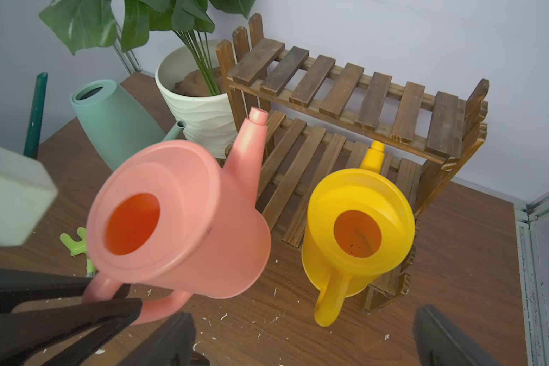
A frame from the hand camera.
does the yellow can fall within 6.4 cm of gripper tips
Nope
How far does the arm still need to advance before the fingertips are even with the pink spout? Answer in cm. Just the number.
12.8
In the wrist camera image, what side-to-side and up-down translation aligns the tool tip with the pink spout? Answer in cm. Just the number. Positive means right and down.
[-4.7, -1.6]
